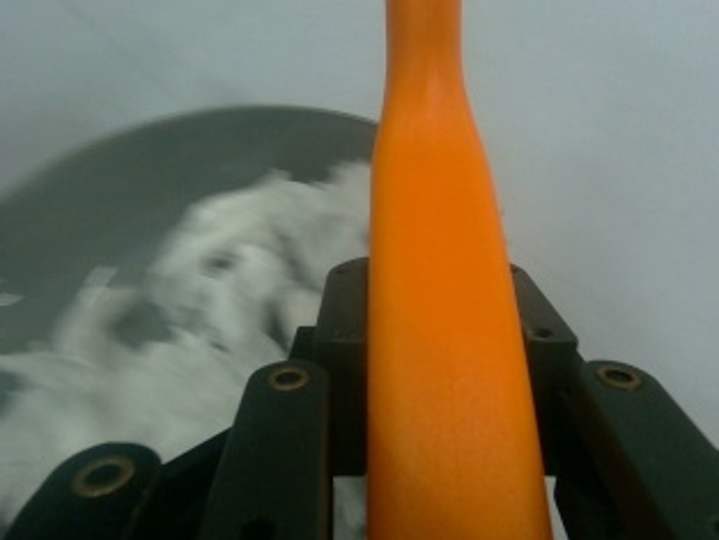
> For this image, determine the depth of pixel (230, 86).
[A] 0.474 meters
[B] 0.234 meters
[B] 0.234 meters
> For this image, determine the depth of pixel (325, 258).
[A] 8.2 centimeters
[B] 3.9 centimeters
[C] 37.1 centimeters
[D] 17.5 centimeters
[D] 17.5 centimeters
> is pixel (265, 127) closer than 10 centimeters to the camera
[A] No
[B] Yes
[A] No
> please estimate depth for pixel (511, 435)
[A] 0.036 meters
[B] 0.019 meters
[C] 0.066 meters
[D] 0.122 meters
[C] 0.066 meters
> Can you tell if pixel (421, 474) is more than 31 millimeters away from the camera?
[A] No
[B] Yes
[B] Yes
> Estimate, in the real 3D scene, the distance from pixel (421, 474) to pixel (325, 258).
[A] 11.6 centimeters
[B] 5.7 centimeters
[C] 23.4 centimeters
[A] 11.6 centimeters
